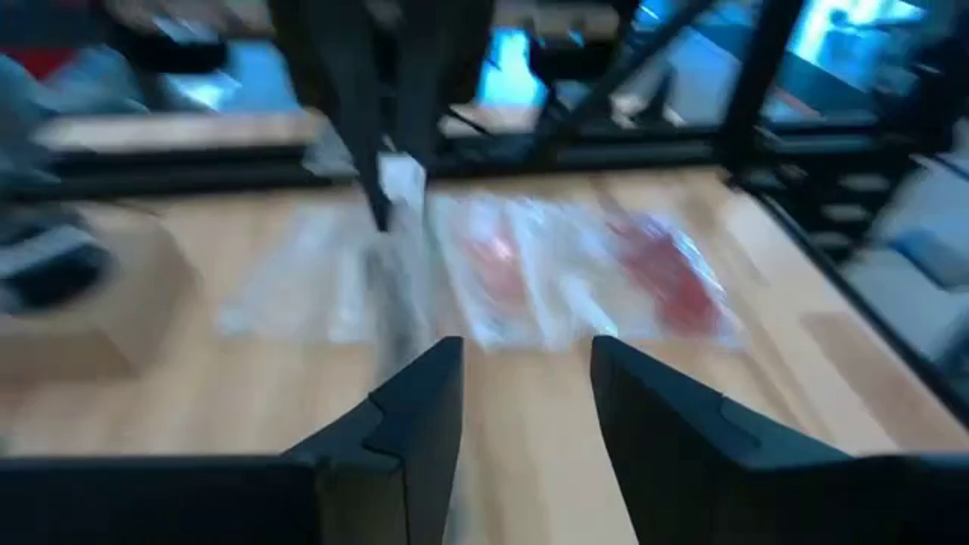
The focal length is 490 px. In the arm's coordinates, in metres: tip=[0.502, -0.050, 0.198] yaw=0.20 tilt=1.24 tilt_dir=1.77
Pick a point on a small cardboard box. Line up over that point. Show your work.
Small cardboard box: pixel (93, 339)
Where the gripper would land: below the image
Gap right in the image ≈ -0.257 m
Gap up in the image ≈ 0.138 m
Image right, in the arm's axes = (cos(yaw), sin(yaw)) = (cos(0.20), sin(0.20)) = (0.980, 0.199)
Image up, in the arm's axes = (-sin(yaw), cos(yaw)) = (-0.199, 0.980)
Move = gap right * image right + gap up * image up = -0.257 * (0.980, 0.199) + 0.138 * (-0.199, 0.980) = (-0.279, 0.084) m
Target = tip + move = (0.502, -0.050) + (-0.279, 0.084) = (0.223, 0.034) m
Distance to move = sqrt((-0.279)^2 + 0.084^2) = 0.291 m
Already lined up (within 0.02 m)? 0.291 >= 0.02, so no
